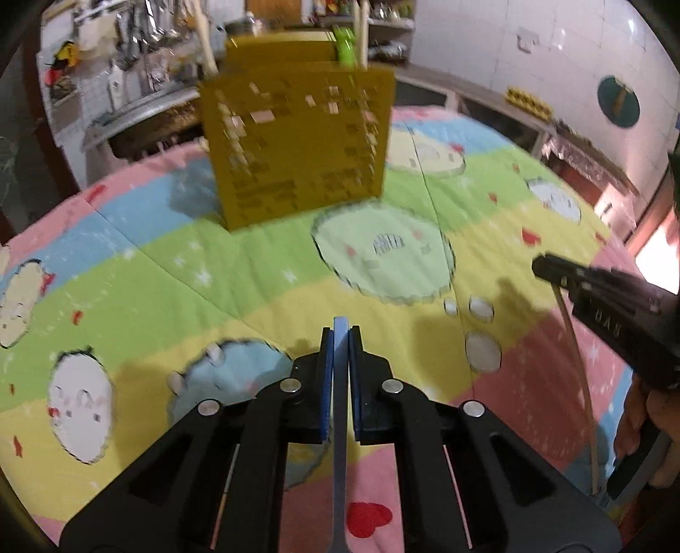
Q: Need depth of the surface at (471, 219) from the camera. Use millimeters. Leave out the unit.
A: 241
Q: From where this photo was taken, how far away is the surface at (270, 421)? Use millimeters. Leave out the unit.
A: 57
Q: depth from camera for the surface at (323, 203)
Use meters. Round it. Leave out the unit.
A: 0.24
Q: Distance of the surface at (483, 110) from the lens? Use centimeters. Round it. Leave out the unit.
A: 117
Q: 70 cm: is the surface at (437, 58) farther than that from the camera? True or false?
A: True
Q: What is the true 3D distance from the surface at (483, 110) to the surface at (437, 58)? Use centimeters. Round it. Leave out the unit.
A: 63
